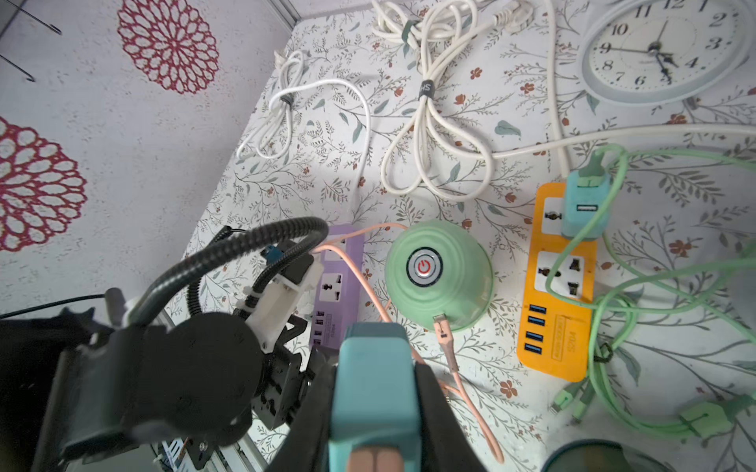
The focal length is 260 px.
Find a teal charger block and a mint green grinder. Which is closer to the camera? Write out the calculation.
Teal charger block: pixel (376, 407), depth ≈ 7.3 cm
Mint green grinder: pixel (439, 272), depth ≈ 19.8 cm
Comparison: 7.3 < 19.8
Answer: teal charger block
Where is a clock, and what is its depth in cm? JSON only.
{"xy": [660, 48], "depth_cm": 21.4}
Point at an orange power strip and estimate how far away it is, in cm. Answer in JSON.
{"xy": [555, 323], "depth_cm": 22.3}
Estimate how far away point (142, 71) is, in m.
0.520
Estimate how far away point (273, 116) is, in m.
0.546
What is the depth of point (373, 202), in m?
0.389
